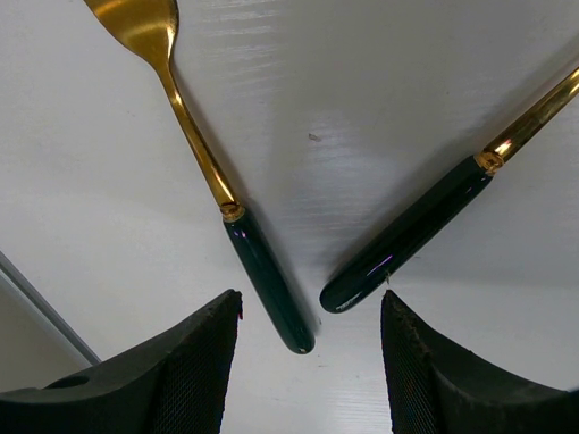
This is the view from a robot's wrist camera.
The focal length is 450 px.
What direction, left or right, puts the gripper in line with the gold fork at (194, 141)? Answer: Left
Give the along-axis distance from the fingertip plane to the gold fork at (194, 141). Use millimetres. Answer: 30 mm
